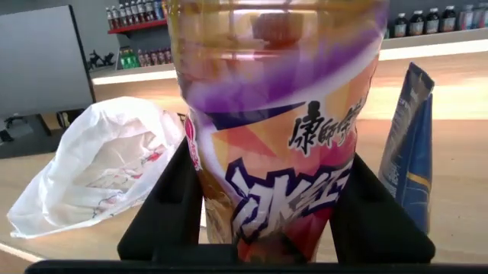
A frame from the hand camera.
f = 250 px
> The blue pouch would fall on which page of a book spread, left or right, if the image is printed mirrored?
Left.
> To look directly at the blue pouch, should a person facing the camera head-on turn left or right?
Left.
